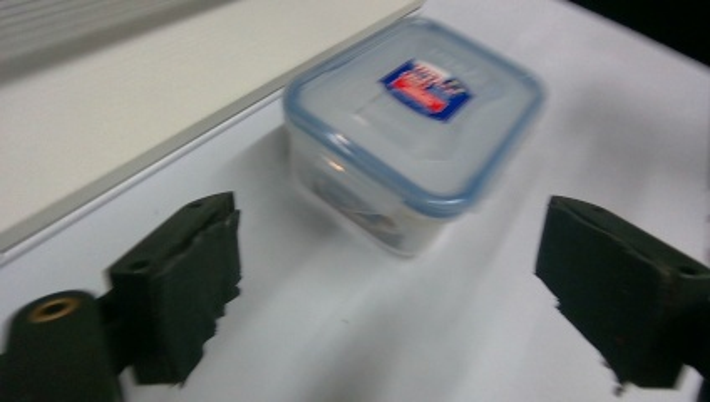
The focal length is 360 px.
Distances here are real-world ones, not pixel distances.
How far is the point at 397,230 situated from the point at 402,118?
0.047 meters

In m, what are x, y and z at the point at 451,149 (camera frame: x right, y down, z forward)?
(0.039, -0.020, 0.146)

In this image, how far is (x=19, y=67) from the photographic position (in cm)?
17.8

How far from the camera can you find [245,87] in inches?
7.96

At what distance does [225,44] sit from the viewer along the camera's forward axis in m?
0.222

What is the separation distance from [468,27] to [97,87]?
11.49 inches

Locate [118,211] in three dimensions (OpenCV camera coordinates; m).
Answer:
(-0.104, 0.005, 0.159)

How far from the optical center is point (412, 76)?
0.169 meters

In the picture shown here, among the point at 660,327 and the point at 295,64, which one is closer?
the point at 660,327

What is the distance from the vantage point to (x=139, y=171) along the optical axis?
0.167 m

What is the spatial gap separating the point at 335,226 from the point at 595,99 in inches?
10.10

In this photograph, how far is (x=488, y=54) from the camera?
0.198 meters

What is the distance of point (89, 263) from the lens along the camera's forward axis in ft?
0.469

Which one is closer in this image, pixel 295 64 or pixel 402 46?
pixel 402 46

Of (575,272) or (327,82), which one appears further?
(327,82)

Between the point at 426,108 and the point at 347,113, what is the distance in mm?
35

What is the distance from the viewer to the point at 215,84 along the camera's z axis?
0.199m

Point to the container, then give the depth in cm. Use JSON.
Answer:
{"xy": [411, 126], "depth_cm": 14.9}
